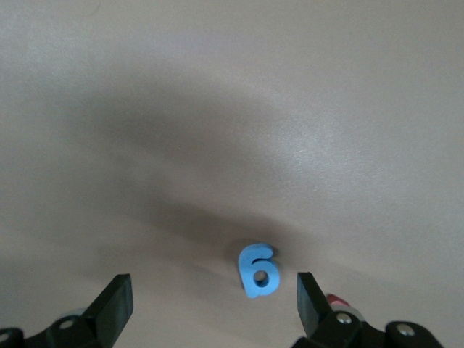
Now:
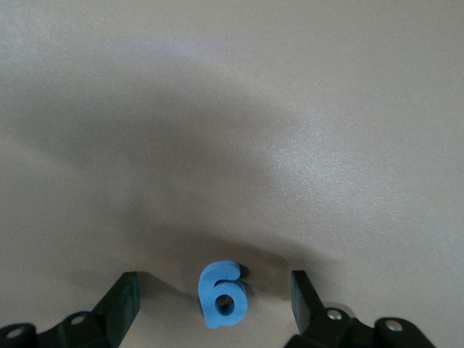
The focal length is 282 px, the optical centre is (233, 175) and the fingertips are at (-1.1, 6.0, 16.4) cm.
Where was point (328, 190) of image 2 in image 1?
[340, 181]
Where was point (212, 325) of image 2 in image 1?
[251, 295]
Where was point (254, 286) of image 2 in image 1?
[284, 263]
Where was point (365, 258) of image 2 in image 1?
[374, 235]
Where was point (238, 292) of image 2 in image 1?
[272, 268]
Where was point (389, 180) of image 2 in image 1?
[392, 170]
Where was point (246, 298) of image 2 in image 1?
[278, 273]
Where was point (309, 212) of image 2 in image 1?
[326, 200]
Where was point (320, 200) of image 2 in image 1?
[335, 190]
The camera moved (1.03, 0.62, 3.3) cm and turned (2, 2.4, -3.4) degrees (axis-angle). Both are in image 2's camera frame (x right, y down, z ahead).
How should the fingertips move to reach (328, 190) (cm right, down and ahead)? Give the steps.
In image 1: (340, 181)
Lens distortion: small
With the camera's turn undone = (340, 181) rotated by (-2, -2.4, 3.4) degrees = (326, 197)
Disparity in y = 197 - 190 = 7 px, too small to triangulate
Estimated depth ≈ 14.5 cm
Right of the camera = (x - centre x) · depth / focal length = (328 - 233) · 14.5 / 282 = 4.9 cm
Down from the camera = (y - centre y) · depth / focal length = (190 - 175) · 14.5 / 282 = 0.8 cm
From the fingertips = (right, down, depth) - fingertips = (4.9, 0.8, 14.5) - (-1.1, 6.0, 16.4) = (6.0, -5.2, -1.9) cm
Between the fingers? no
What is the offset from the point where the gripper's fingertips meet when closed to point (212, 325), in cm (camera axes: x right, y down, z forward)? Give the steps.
In image 1: (251, 295)
Lens distortion: small
With the camera's turn undone = (251, 295) rotated by (-2, -2.4, 3.4) degrees = (232, 307)
Disparity in x = 232 - 212 = 20 px
Pixels from centre = 232 - 233 = -1 px
Depth = (focal length · move right - pixels from centre · move ahead) / disparity = (282 · 1.03 - (-1) · 3.3) / 20 = (290.46 - (-3.3)) / 20 = 293.76 / 20 = 14.7 cm
Right of the camera = (x - centre x) · depth / focal length = (212 - 233) · 14.7 / 282 = -1.1 cm
Down from the camera = (y - centre y) · depth / focal length = (325 - 175) · 14.7 / 282 = 7.8 cm
From the fingertips = (right, down, depth) - fingertips = (-1.1, 7.8, 14.7) - (-1.1, 6.0, 16.4) = (0.0, 1.8, -1.7) cm
Between the fingers? maybe
